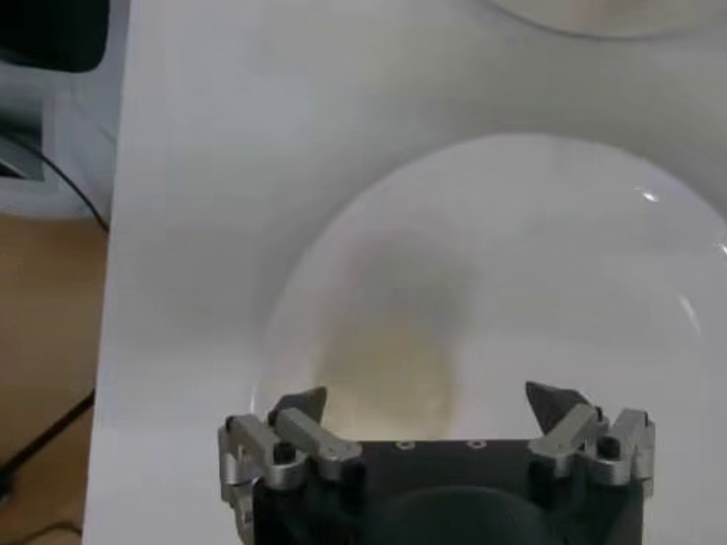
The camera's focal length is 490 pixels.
What's the camera depth reading for the surface at column 141, row 205? Give it in centimeters. Leave out the unit.
29.1
How distant is the surface at column 314, row 150 from the bun located at column 390, row 359? Give it in centimeters. Leave out the unit.
12.9
What's the straight distance from the surface at column 663, row 357 over to the surface at column 530, row 285? Give it in centimeters. Leave out the unit.
9.6
Could you estimate how far the surface at column 562, row 167 is from the camera? Give it in centimeters. Leave out the unit.
27.5
Where along the depth axis is the bun located at column 390, row 359, counting from the camera? Give it in centimeters. Leave out the unit.
28.4
Based on this photo, what's the distance between the surface at column 562, row 167 and the surface at column 173, row 253? Give it in centimeters. Leave out the unit.
22.8
